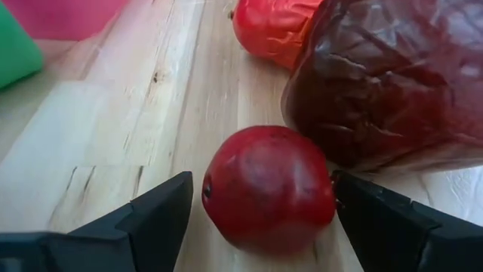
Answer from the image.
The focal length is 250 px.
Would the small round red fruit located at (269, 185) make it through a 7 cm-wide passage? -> Yes
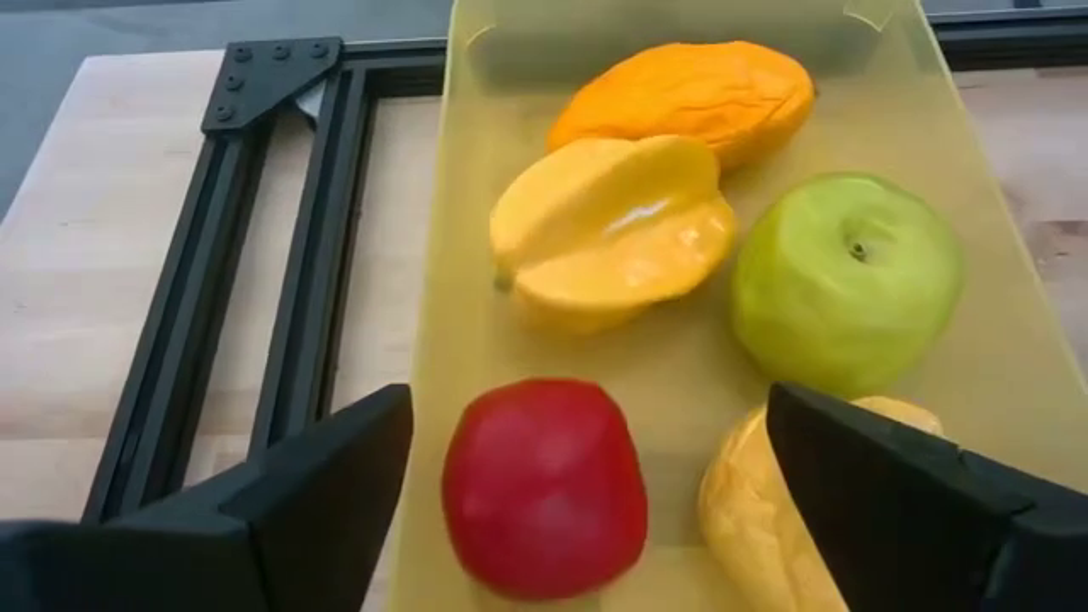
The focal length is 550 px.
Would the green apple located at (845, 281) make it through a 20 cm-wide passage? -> Yes
